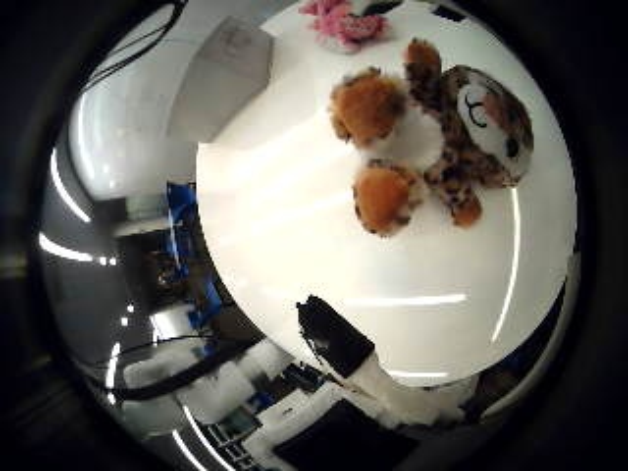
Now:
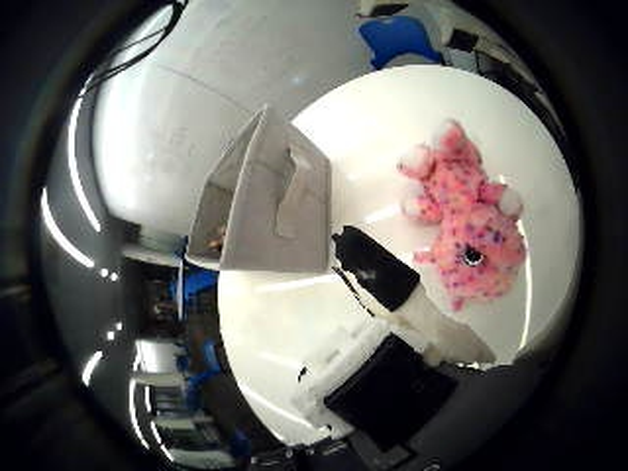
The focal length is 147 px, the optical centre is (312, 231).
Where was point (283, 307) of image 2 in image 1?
[239, 135]
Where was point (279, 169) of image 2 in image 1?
[233, 35]
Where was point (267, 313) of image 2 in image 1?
[229, 153]
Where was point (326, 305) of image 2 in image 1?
[267, 104]
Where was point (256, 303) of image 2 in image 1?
[221, 156]
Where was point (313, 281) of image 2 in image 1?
[259, 98]
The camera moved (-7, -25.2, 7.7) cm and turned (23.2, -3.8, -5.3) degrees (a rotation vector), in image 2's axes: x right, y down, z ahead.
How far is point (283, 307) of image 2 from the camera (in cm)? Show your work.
Same point in image 1: (239, 135)
Lens distortion: too large to triangulate
Depth by eye: about 27.1 cm
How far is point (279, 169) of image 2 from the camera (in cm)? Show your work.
Same point in image 1: (233, 35)
Lens distortion: too large to triangulate
Depth by eye: about 17.2 cm
